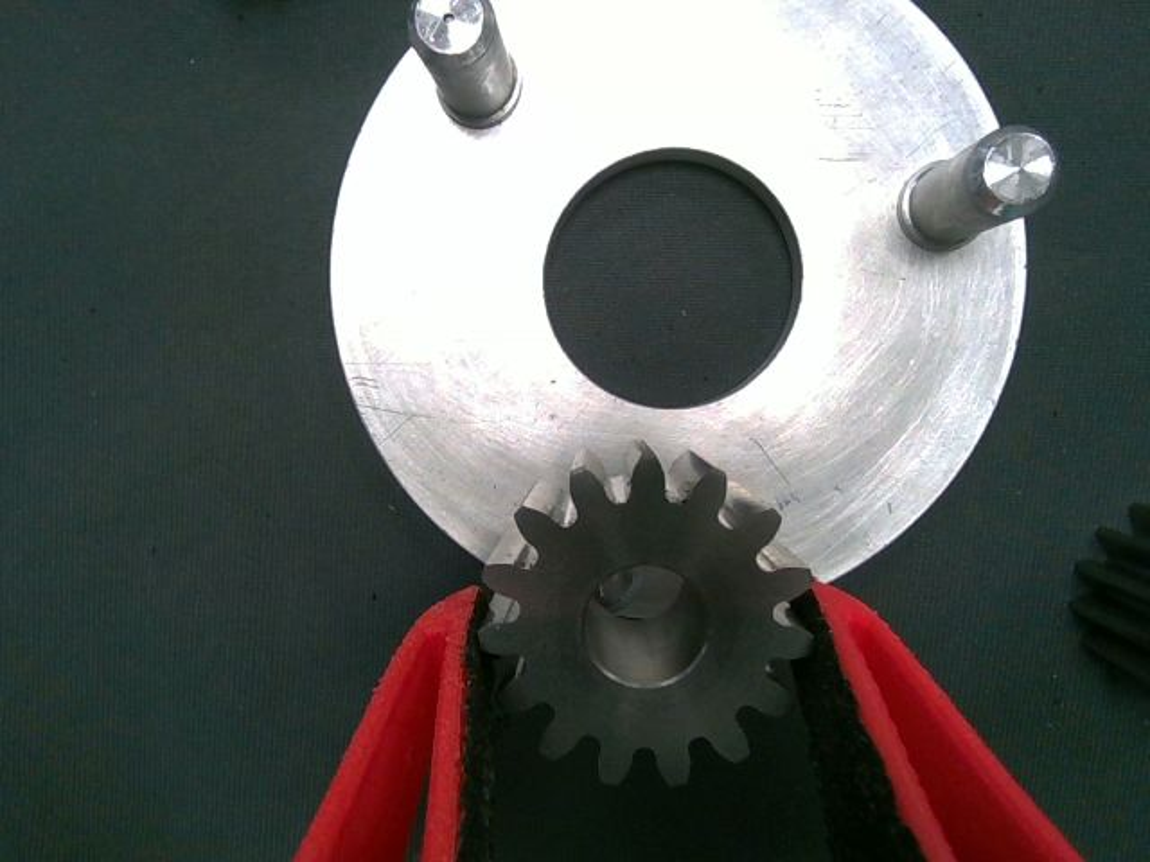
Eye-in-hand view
The gear is at a depth of 0.10m.
Based on the photo, the length of the silver pin at (999, 180) is estimated at 0.03m.
The camera is separated from the silver pin at (999, 180) by 0.11m.
